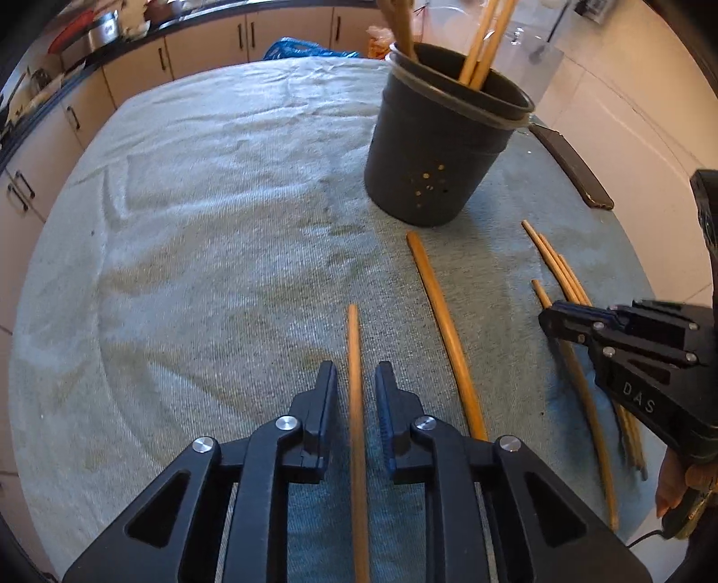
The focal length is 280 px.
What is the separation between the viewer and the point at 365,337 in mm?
138

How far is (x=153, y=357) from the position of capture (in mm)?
116

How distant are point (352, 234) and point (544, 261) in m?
0.152

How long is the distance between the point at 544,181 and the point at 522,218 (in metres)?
0.099

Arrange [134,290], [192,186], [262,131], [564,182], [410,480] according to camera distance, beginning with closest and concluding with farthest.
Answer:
1. [410,480]
2. [134,290]
3. [192,186]
4. [262,131]
5. [564,182]

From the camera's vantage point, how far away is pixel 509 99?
111mm

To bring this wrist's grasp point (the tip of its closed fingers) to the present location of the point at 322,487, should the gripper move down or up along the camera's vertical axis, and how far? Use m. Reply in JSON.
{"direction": "down", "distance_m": 0.052}

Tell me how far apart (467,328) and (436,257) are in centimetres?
4.8

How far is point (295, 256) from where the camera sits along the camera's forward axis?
0.152 meters

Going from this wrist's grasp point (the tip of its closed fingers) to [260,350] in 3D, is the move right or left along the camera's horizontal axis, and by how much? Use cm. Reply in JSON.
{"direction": "left", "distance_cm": 4.7}

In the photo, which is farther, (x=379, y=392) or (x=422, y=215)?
(x=422, y=215)

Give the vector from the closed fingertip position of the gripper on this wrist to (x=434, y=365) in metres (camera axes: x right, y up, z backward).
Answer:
(0.040, 0.000, -0.006)

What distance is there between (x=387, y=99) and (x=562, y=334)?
169mm

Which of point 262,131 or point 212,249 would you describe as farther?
point 262,131

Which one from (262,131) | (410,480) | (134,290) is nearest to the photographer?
(410,480)

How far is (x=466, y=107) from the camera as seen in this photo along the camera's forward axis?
0.299 ft

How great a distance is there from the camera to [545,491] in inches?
1.79

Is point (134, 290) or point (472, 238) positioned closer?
point (134, 290)

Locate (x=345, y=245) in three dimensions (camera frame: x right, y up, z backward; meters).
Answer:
(-0.007, 0.031, -0.159)

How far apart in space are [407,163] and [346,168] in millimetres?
68

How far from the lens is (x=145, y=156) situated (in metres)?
0.178

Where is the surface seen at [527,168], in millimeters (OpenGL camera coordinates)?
(187, 144, -236)

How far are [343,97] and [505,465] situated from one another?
32.7 centimetres

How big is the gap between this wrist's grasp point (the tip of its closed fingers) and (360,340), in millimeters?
16

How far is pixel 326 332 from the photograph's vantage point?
0.136 m

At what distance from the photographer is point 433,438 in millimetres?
71

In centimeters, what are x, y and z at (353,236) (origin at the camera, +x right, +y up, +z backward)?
(-0.2, 3.8, -16.3)
